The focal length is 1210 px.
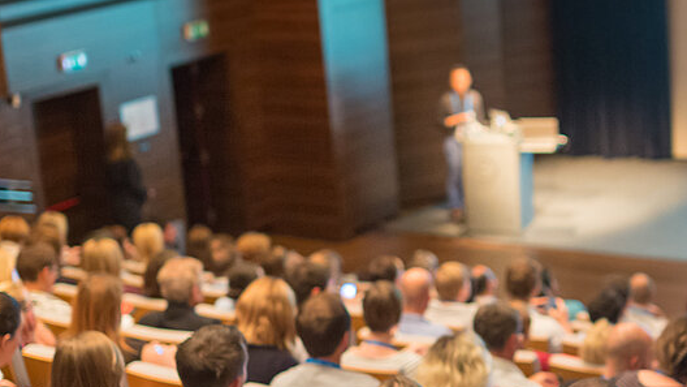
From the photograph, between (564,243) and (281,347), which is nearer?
(281,347)

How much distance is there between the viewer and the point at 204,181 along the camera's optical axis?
1158 centimetres

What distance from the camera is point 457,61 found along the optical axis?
12.1m

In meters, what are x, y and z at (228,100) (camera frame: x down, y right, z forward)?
(-0.84, -1.05, 11.26)

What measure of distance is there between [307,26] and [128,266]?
3.50 m

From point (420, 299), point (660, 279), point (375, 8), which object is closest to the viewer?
point (420, 299)

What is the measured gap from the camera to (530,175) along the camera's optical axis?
10697 millimetres

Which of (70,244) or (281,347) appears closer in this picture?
(281,347)

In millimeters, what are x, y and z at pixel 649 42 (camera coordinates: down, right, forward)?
(-1638, 3310, 12899)

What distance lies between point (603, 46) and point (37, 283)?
8519 millimetres

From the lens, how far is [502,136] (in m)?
10.3

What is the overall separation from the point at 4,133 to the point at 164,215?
6.21ft

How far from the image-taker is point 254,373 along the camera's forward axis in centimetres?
494

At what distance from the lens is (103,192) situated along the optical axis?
10511mm

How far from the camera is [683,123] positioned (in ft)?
42.5

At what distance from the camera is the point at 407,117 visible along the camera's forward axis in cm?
1202

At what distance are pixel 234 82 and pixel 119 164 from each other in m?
1.76

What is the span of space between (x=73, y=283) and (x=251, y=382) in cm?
257

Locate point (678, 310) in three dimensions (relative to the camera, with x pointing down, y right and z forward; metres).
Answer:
(0.87, 2.48, 8.75)

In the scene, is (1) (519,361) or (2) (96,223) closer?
(1) (519,361)

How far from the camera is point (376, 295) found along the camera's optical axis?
5191mm

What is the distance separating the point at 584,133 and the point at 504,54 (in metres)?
1.29

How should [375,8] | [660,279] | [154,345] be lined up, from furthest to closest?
[375,8] > [660,279] > [154,345]
